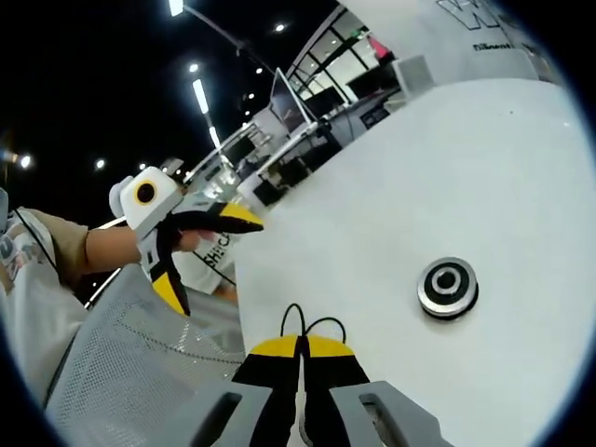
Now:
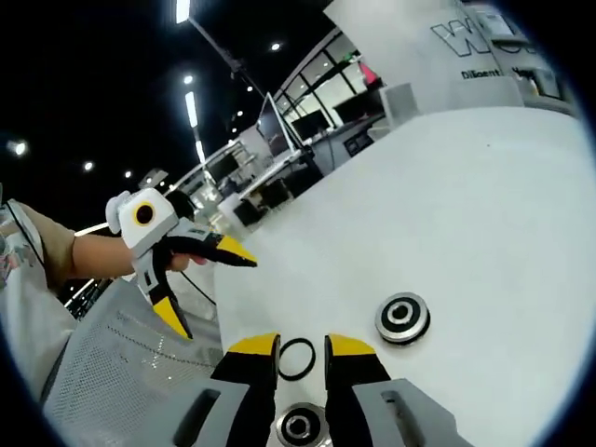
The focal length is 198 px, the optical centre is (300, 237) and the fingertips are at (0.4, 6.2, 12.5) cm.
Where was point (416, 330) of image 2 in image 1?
[463, 303]
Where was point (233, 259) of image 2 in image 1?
[238, 225]
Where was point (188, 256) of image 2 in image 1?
[196, 233]
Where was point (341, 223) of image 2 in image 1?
[365, 190]
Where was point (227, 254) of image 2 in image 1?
[231, 221]
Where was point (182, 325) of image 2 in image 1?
[180, 300]
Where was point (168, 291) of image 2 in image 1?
[169, 268]
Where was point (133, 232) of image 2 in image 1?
[135, 212]
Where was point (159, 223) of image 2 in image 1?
[162, 200]
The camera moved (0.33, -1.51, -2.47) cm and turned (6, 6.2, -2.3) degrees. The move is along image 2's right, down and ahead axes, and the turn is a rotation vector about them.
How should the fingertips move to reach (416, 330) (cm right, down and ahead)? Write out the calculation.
Match in image 1: (463, 303)
Lens distortion: too large to triangulate
Depth by eye ≈ 10.9 cm
Right of the camera ≈ 8.0 cm
Down from the camera ≈ 6.4 cm
From the fingertips = (right, down, depth) - fingertips = (8.0, 6.4, 10.9) - (0.4, 6.2, 12.5) = (7.6, 0.2, -1.6) cm
Between the fingers? no
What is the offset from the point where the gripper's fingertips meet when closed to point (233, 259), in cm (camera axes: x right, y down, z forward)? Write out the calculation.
Match in image 1: (238, 225)
Lens distortion: too large to triangulate
Depth by eye ≈ 19.7 cm
Right of the camera ≈ -7.0 cm
Down from the camera ≈ 2.3 cm
From the fingertips = (right, down, depth) - fingertips = (-7.0, 2.3, 19.7) - (0.4, 6.2, 12.5) = (-7.4, -3.9, 7.2) cm
Between the fingers? no
